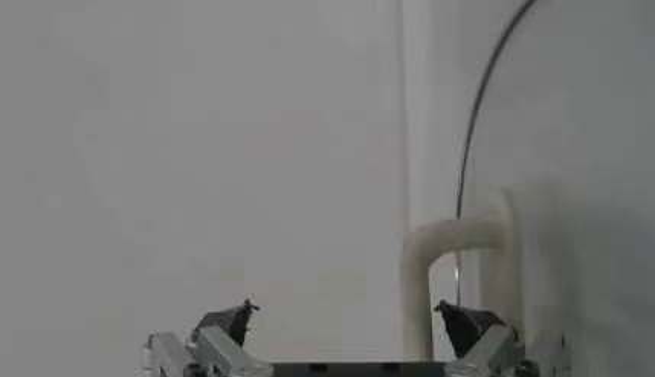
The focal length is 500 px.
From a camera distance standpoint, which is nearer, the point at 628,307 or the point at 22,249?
the point at 628,307

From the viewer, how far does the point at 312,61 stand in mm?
521

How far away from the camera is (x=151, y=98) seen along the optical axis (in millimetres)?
507

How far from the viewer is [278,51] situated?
51.7cm

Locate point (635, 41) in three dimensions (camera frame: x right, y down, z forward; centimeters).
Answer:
(10.2, -4.8, 16.7)

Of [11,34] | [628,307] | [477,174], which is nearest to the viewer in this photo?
[628,307]

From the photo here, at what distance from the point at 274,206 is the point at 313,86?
0.133 m

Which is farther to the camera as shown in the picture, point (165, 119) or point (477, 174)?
point (165, 119)

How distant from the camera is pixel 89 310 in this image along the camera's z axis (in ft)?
1.716

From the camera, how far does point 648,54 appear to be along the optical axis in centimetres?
16.2

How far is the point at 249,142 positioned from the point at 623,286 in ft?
1.317

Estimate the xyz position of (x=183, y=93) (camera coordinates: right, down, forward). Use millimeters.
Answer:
(-146, -96, 510)

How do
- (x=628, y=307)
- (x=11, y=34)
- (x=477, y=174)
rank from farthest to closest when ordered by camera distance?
(x=11, y=34)
(x=477, y=174)
(x=628, y=307)

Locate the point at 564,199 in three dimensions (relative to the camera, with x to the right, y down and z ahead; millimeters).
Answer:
(102, 5, 218)

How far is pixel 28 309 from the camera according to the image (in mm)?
516

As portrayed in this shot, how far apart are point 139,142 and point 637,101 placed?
0.453 m

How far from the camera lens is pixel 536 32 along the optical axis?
0.236 meters

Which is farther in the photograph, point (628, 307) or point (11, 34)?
point (11, 34)

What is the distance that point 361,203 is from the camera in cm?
54.3

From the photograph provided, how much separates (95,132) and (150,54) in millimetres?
97

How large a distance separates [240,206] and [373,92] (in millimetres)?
184

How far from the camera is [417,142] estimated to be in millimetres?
478

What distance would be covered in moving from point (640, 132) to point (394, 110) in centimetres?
37.9
